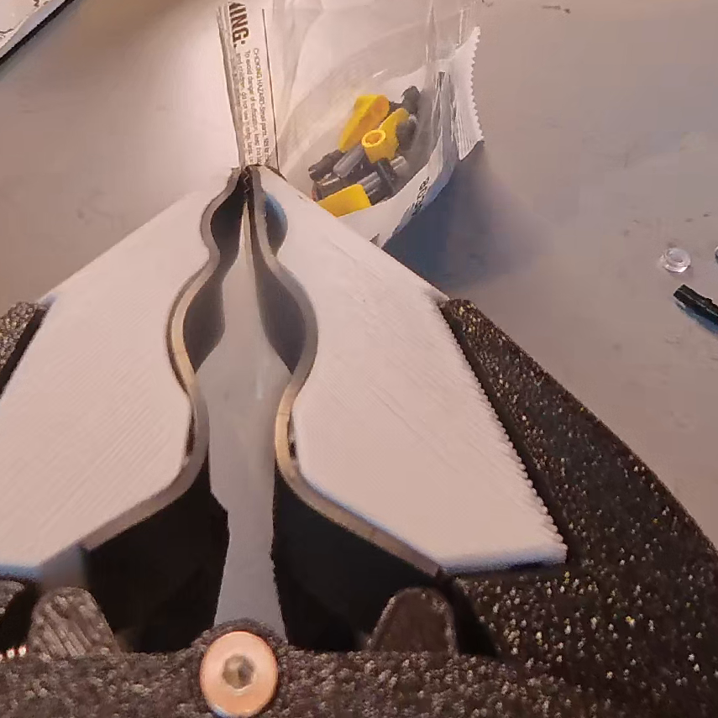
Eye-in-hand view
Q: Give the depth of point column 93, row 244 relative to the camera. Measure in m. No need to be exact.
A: 0.22 m.
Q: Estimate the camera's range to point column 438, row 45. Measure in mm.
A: 194 mm.
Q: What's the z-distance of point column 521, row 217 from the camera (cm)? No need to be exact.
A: 24 cm.
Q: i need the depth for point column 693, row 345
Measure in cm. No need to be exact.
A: 22 cm.
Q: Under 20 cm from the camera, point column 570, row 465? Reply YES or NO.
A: YES.
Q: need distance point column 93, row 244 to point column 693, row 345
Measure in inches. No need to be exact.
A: 8 in.
